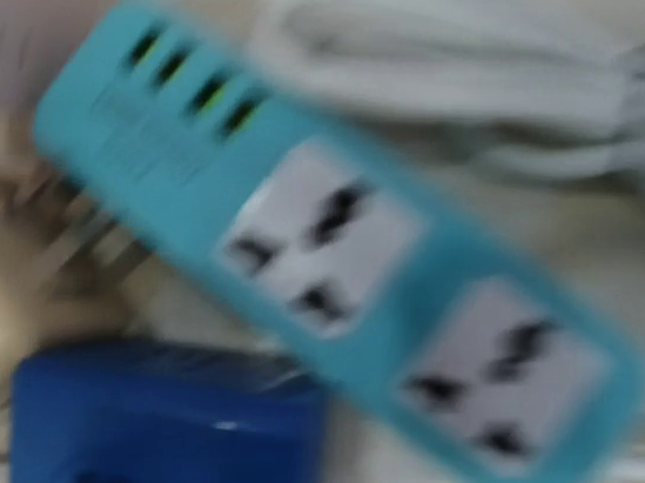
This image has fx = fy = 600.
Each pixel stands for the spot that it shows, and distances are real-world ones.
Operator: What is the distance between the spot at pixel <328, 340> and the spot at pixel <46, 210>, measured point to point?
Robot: 3.3 inches.
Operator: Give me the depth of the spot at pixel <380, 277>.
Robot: 5.0 inches.
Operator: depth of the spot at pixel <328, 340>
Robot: 5.0 inches.
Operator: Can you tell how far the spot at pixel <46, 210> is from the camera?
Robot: 5.9 inches.
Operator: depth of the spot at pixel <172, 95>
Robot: 5.3 inches.
